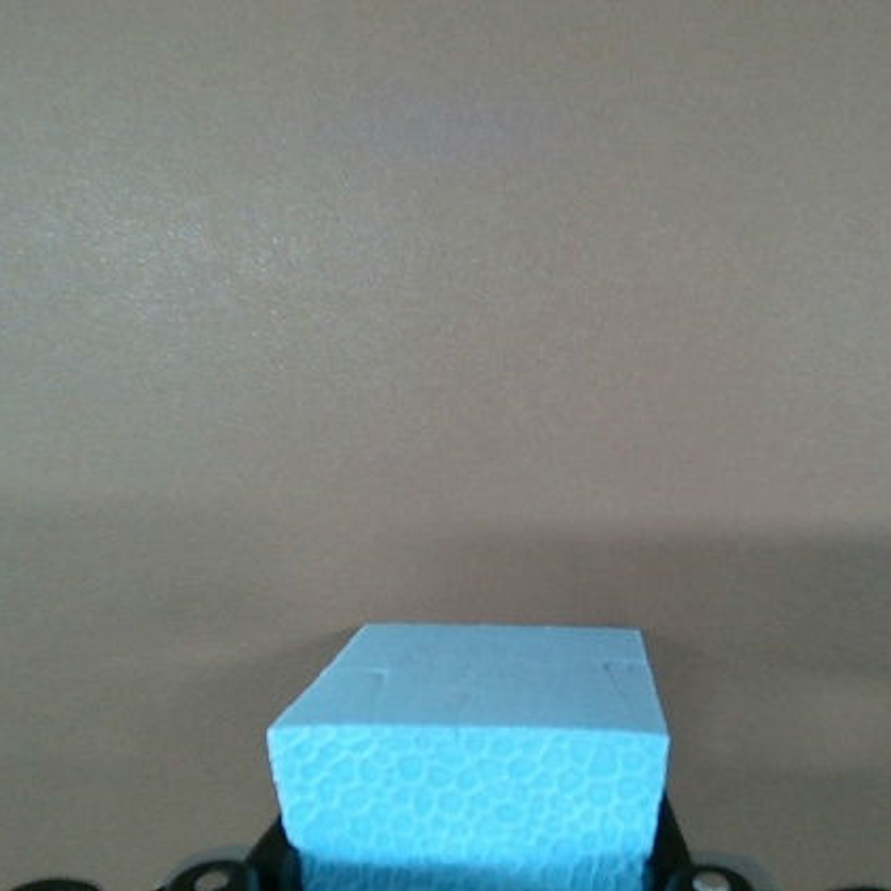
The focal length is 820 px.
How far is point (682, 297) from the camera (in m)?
0.17
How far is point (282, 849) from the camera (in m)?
0.13
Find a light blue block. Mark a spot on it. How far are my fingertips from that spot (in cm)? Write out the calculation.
Where the fingertips would meet: at (491, 809), depth ~ 16.4 cm
Light blue block: at (470, 773), depth ~ 12.0 cm
Ahead = object depth - fingertip depth = 12.0 - 16.4 = -4.4 cm
Right of the fingertips ~ 0.0 cm
Down from the fingertips ~ -2.1 cm
Total distance = sqrt(ahead**2 + right**2 + down**2) = sqrt((-4.4)**2 + 0.0**2 + (-2.1)**2) = 4.9 cm
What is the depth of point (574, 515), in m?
0.17
